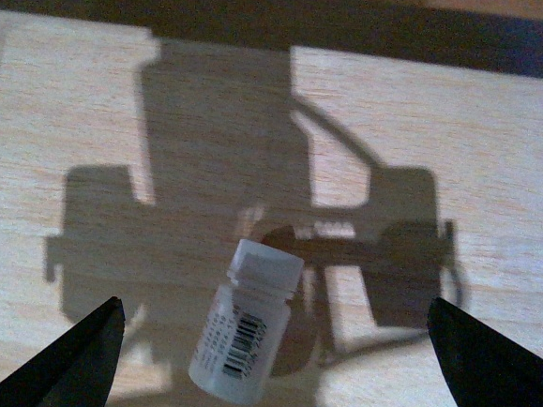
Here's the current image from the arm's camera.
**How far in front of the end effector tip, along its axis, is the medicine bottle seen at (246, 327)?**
1.5 cm.

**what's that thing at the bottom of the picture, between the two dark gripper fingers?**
it's a small white bottle with a white cap and a barcode on its label.

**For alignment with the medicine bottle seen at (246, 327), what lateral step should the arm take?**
Left 0.7 cm.

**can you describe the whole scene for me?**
a light wood-grain surface fills most of the view, with a darker strip along the top edge. a little white capped bottle with a barcode lies near the bottom, and black gripper fingers poke in from both lower corners. big blocky shadows, probably from the gripper or robot, fall across the middle.

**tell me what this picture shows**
a small white bottle lies on a light wooden surface between two black gripper fingers, with dark shadows cast over it.

